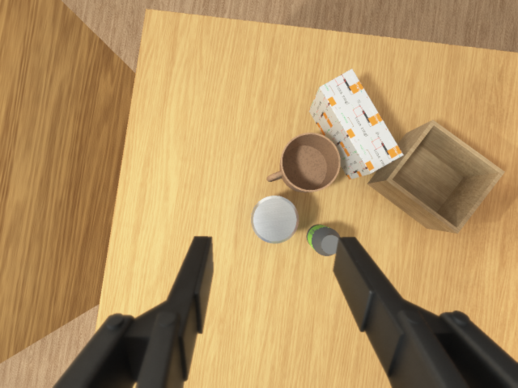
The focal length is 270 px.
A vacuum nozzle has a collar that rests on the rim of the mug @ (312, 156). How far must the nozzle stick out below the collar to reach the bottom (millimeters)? 78
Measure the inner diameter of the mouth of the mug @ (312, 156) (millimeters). 92
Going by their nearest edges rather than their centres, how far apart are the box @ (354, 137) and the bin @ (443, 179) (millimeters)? 9
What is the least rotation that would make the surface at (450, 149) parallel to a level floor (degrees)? 90
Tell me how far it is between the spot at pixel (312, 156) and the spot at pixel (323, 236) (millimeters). 167
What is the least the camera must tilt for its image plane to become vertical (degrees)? 87
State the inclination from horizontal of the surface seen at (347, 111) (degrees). 0
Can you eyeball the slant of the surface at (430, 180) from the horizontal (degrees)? 0
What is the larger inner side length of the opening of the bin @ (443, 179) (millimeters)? 126
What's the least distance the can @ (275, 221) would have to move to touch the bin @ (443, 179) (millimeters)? 154
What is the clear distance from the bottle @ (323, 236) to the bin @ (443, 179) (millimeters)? 113
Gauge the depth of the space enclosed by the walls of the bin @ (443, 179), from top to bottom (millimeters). 77
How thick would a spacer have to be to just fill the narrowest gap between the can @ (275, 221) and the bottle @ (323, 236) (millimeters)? 35
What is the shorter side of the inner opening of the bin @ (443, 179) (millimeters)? 111
